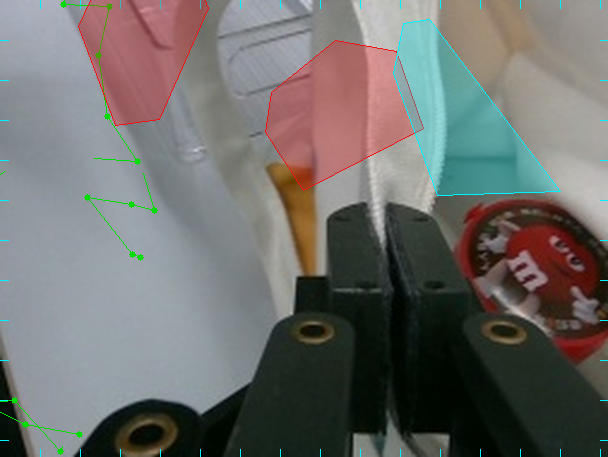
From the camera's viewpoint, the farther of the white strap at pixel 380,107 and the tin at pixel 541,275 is the tin.
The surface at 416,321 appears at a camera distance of 7.6 centimetres.
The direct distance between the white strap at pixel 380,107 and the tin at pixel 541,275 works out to 10.8 centimetres.
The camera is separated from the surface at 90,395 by 22.9 centimetres.
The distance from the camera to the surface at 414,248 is 8.8 centimetres.
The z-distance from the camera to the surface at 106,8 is 39.8 centimetres.
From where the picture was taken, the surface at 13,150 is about 30.8 centimetres away.
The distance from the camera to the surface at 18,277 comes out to 26.1 centimetres.
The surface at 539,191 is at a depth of 22.8 centimetres.
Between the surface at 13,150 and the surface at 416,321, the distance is 30.2 centimetres.
